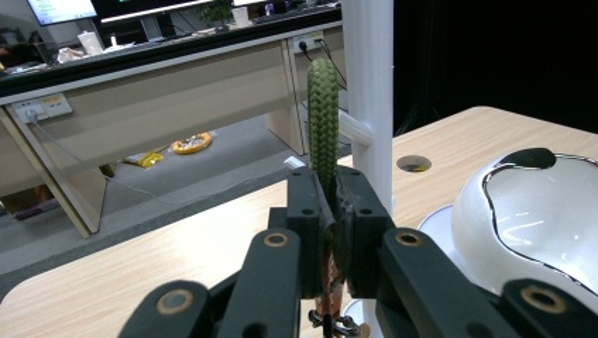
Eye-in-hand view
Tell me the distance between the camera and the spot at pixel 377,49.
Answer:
~12 cm
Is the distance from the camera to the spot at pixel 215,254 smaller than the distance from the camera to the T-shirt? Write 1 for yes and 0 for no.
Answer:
no T-shirt in view
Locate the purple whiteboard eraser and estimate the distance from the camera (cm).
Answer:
not visible
